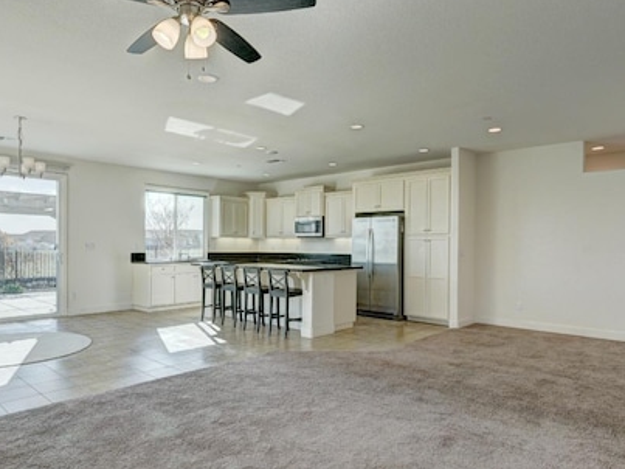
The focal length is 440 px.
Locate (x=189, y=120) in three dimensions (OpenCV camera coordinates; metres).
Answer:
(-1.48, -1.36, 5.24)

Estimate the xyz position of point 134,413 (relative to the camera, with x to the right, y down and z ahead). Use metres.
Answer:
(-1.34, 1.34, 3.17)

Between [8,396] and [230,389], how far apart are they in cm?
183

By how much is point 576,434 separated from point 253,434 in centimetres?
221

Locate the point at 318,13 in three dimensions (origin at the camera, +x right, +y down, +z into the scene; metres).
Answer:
(0.03, -1.40, 2.87)

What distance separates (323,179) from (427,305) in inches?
141

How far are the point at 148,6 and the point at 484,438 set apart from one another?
353 centimetres

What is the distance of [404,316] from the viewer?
7.76 metres

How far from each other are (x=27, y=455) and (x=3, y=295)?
17.9ft

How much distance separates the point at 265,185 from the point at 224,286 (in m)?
4.17

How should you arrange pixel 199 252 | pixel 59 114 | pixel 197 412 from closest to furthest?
1. pixel 197 412
2. pixel 59 114
3. pixel 199 252

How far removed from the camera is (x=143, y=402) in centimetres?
339

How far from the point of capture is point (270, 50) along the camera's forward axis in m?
3.37

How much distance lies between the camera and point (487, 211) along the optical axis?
24.5 ft

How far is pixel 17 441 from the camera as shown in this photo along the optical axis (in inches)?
104

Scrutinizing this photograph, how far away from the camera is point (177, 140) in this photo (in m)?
6.21

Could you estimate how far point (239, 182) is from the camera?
10.4m

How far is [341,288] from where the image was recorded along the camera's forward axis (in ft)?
22.3

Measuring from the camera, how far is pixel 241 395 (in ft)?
12.0

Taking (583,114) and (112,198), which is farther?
(112,198)

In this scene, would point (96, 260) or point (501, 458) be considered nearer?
point (501, 458)

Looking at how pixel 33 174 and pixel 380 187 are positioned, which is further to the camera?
pixel 380 187

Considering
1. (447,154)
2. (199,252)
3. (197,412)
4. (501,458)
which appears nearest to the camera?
(501,458)
